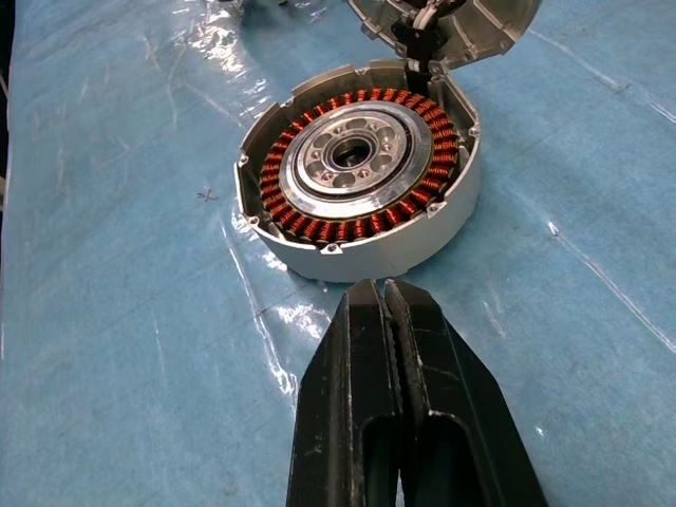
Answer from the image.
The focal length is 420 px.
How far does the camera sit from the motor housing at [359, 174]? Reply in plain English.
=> 15.0 cm from the camera.
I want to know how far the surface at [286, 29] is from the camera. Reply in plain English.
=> Somewhere near 27.2 cm.
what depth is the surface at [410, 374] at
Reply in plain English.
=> I'd say 6.6 cm.
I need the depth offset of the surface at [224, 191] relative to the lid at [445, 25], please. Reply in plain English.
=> Around 6.9 cm, I think.
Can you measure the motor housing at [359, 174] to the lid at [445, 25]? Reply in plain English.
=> approx 5.8 cm
